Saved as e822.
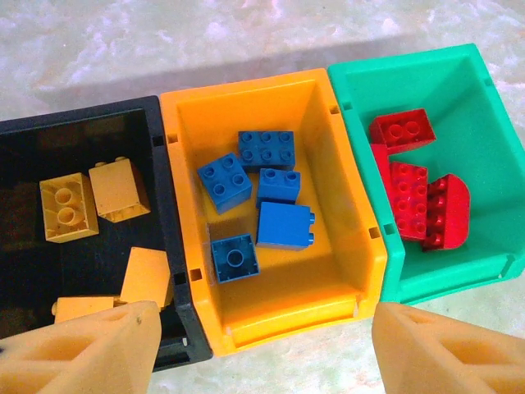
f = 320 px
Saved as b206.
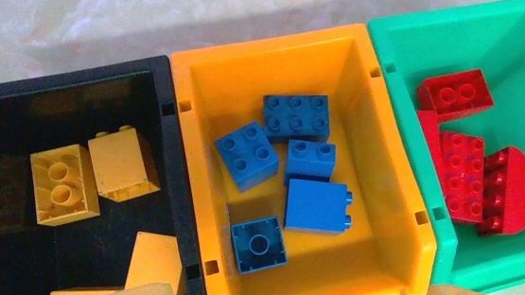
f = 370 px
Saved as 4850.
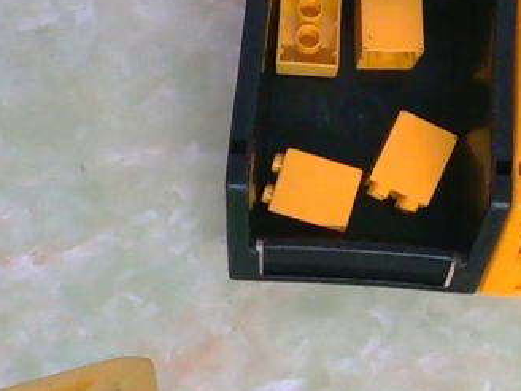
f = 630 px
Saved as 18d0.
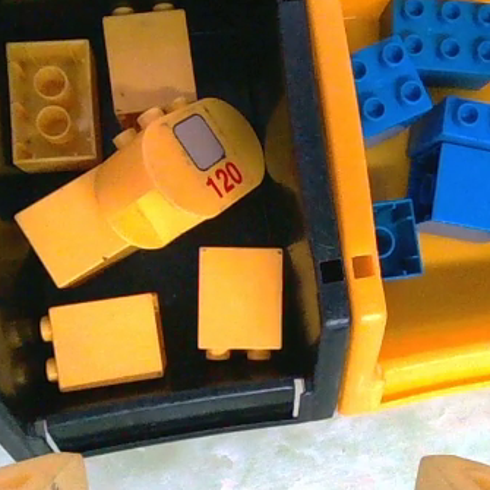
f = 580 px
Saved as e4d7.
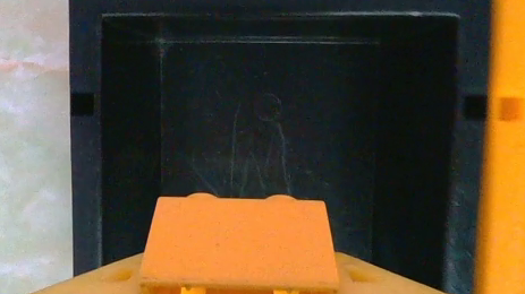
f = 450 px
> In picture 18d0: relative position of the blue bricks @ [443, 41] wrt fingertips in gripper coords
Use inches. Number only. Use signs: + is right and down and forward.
+3.1, -1.5, +7.3
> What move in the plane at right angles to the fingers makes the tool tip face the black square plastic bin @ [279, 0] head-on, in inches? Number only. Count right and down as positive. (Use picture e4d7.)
+0.4, -1.5
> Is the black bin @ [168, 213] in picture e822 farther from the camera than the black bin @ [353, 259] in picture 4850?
Nope.
